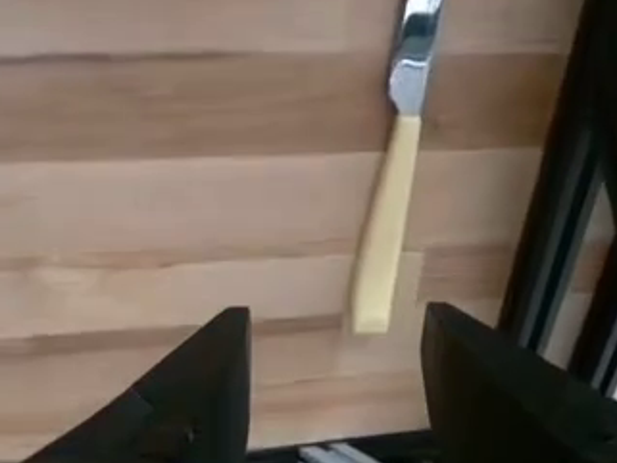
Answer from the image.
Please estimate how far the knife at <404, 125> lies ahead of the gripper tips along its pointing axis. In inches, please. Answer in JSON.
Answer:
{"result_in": 6.7}
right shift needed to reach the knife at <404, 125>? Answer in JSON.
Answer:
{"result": true}
